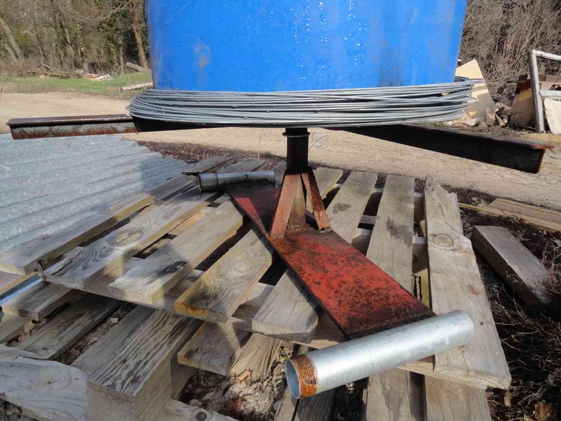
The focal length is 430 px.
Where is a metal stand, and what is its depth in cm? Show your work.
Location: (324, 251)
Opposite edges: (272, 187), (388, 328)
Apparent size = √((388 - 272)² + (328 - 187)²) = 183 px
True size ≈ 37.3 cm
Depth = focal length · true size / apparent size = 430 · 37.3 / 183 = 87.6 cm
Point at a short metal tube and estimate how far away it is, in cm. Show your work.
Location: (377, 353)
Opposite edges: (288, 380), (473, 324)
Apparent size = √((473 - 288)² + (380 - 324)²) = 193 px
True size ≈ 27.8 cm
Depth = focal length · true size / apparent size = 430 · 27.8 / 193 = 61.9 cm
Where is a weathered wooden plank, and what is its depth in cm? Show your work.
Location: (143, 230)
Opposite edges: (52, 275), (261, 159)
Apparent size = √((261 - 52)² + (275 - 159)²) = 239 px
True size ≈ 55.4 cm
Depth = focal length · true size / apparent size = 430 · 55.4 / 239 = 99.7 cm
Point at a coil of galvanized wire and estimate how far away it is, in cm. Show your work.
Location: (307, 105)
Opposite edges: (130, 110), (472, 99)
Apparent size = √((472 - 130)² + (110 - 99)²) = 342 px
True size ≈ 55.6 cm
Depth = focal length · true size / apparent size = 430 · 55.6 / 342 = 69.9 cm
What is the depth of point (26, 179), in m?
1.328
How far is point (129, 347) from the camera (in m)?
0.783
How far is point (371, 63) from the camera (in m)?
0.697
